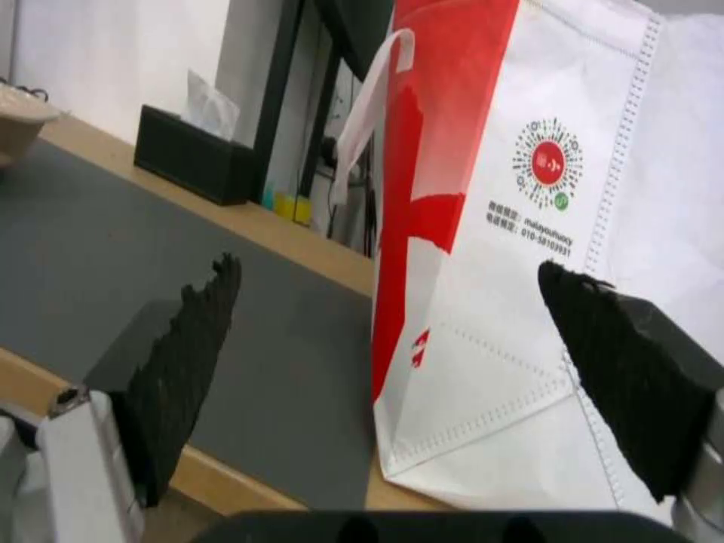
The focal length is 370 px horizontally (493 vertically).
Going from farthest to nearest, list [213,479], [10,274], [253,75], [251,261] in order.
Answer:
[253,75] → [251,261] → [10,274] → [213,479]

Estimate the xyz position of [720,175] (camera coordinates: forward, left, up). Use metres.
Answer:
(0.225, -0.223, 0.044)

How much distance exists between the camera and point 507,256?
24.4cm

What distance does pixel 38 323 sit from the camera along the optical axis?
0.276 meters

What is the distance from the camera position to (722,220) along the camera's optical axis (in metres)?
0.229

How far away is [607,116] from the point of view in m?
0.231

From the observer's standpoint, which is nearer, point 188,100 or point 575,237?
point 575,237

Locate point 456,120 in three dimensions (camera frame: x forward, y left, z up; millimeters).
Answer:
(239, -61, 73)

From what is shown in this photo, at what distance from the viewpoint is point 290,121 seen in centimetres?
124.9

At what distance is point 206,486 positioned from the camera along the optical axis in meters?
0.218

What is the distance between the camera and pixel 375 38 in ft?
4.476

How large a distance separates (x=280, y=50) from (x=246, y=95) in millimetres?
136

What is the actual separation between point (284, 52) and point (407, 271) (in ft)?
2.897

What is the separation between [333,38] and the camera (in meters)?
1.184

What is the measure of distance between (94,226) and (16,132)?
137mm

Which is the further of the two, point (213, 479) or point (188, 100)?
point (188, 100)

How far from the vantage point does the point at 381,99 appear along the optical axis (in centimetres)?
31.7

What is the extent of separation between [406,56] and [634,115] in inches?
5.91

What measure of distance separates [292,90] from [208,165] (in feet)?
1.780

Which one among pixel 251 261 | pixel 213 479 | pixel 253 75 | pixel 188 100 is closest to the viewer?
pixel 213 479

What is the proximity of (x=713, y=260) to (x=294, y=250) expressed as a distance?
1.773 feet

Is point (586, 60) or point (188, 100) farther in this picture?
point (188, 100)

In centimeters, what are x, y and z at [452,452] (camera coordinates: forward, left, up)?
(26.1, -6.5, -9.9)
